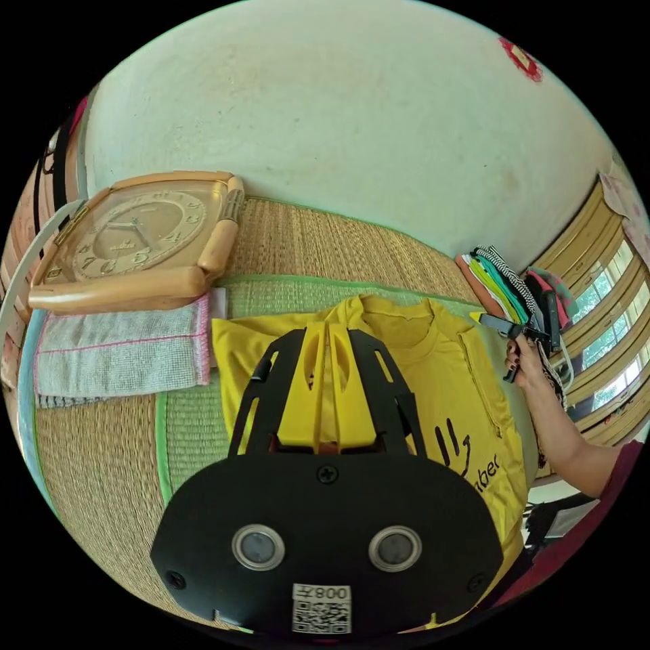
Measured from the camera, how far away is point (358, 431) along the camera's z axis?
64 millimetres

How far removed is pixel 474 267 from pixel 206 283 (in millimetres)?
1055

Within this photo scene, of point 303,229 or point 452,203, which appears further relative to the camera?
point 452,203

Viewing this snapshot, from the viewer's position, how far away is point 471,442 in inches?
11.87

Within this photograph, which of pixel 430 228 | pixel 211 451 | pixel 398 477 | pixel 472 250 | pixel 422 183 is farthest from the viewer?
pixel 472 250

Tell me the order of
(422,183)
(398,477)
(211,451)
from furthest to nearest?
(422,183)
(211,451)
(398,477)

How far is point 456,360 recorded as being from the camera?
0.42 meters

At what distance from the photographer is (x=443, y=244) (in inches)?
31.18

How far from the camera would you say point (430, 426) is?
0.29m

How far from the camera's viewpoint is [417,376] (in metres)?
0.34

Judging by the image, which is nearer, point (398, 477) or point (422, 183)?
point (398, 477)

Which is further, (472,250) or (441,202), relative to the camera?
(472,250)

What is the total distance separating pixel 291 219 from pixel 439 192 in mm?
575

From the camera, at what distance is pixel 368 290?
1.341ft

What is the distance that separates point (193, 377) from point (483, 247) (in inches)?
46.02

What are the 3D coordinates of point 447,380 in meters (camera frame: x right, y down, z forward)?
(0.269, 0.113, 0.370)

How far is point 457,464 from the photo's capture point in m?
0.26

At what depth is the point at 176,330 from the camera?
19.5 cm

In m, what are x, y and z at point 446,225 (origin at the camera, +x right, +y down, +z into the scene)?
(0.538, -0.476, 0.691)

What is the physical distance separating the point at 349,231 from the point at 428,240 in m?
0.48

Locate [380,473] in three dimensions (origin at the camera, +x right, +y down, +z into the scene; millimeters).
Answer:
(16, 44, 47)

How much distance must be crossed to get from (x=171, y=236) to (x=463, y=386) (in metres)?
0.68

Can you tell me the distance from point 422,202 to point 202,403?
2.829 feet
